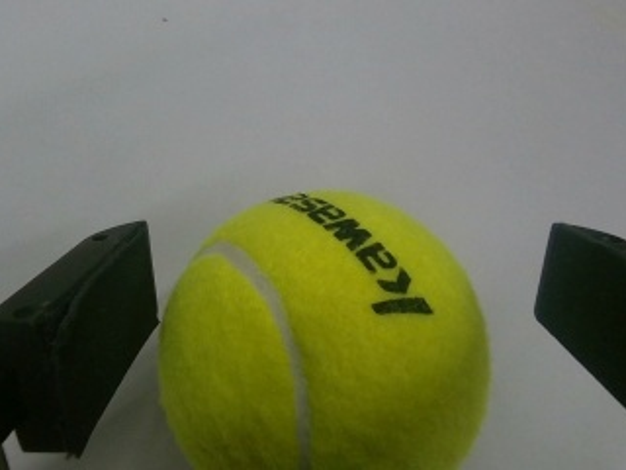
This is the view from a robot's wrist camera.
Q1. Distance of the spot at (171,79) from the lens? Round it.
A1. 15 cm

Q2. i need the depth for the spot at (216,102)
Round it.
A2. 15 cm

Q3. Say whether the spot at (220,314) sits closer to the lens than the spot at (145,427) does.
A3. Yes

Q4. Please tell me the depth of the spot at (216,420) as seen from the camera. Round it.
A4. 7 cm

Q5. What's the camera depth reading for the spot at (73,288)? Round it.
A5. 7 cm

